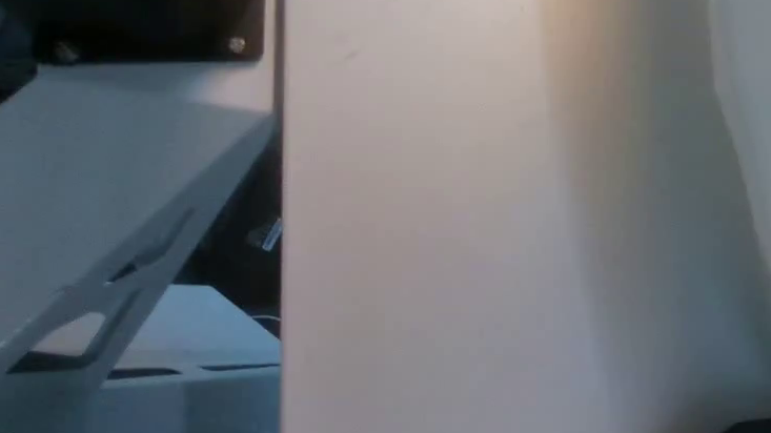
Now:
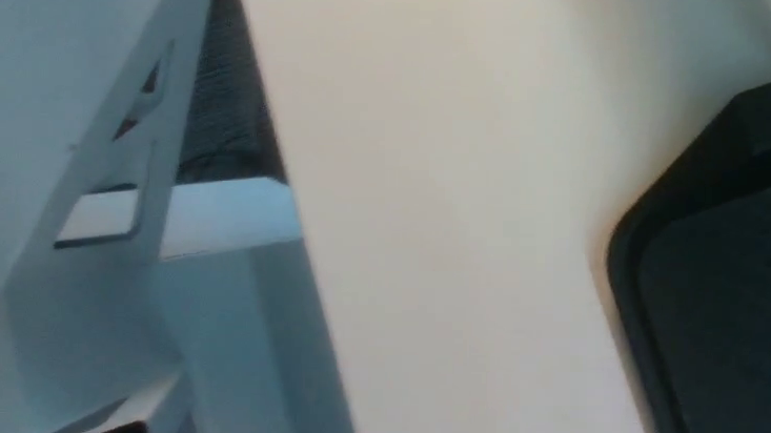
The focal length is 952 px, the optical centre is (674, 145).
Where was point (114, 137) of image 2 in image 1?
[109, 279]
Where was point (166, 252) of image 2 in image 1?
[110, 390]
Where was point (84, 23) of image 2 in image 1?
[117, 178]
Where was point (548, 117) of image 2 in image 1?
[551, 401]
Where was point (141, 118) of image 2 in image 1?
[140, 267]
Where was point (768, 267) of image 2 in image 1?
out of view
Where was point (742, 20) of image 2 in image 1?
[754, 345]
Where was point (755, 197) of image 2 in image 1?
out of view
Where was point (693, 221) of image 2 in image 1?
out of view
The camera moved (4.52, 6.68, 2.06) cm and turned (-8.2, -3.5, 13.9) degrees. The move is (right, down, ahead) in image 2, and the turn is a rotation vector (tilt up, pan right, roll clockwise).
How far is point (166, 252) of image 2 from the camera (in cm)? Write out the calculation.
In image 1: (110, 390)
Lens distortion: small
With the camera's turn undone = (110, 390) rotated by (8.2, 3.5, -13.9) degrees = (257, 357)
Parallax in y = 357 − 252 = 105 px
Pixels from centre = 357 − 145 = 212 px
Depth = (focal length × move down − pixels from centre × move ahead) / parallax = (952 × 6.68 − 212 × 2.06) / 105 = (6359.36 − 436.72) / 105 = 5922.64 / 105 = 56.4 cm
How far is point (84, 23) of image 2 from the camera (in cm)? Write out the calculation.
In image 1: (117, 178)
Lens distortion: small
With the camera's turn undone = (117, 178) rotated by (8.2, 3.5, -13.9) degrees = (201, 165)
Parallax in y = 165 − 23 = 142 px
Pixels from centre = 165 − 145 = 20 px
Depth = (focal length × move down − pixels from centre × move ahead) / parallax = (952 × 6.68 − 20 × 2.06) / 142 = (6359.36 − 41.2) / 142 = 6318.16 / 142 = 44.5 cm
